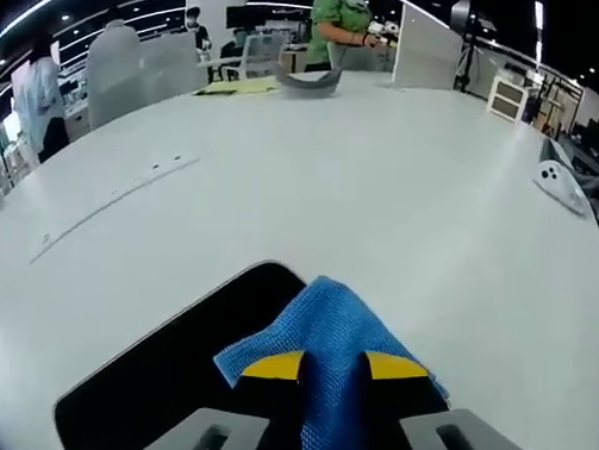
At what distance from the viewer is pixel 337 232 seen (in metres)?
0.208

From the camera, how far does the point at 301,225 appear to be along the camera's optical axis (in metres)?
0.215

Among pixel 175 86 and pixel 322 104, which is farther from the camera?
pixel 175 86

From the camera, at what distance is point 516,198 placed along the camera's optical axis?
0.268 metres

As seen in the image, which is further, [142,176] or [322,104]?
[322,104]

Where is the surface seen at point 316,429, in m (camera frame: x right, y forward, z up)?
(0.005, 0.085, -0.090)

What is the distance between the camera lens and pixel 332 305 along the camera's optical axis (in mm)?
130

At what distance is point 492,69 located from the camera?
4266 mm

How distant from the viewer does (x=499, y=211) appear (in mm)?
239

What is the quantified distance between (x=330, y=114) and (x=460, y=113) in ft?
1.644

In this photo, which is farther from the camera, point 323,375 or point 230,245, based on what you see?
point 230,245

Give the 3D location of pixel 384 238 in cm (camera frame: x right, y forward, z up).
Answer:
(7.1, 20.2, -1.1)

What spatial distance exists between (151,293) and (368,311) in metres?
0.154

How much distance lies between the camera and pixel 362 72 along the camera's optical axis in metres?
1.155

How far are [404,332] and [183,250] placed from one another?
0.178m

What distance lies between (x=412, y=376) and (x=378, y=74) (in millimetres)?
1433

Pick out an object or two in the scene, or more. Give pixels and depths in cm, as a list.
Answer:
- blue cloth (330, 344): 11.3 cm

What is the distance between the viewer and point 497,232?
0.210m
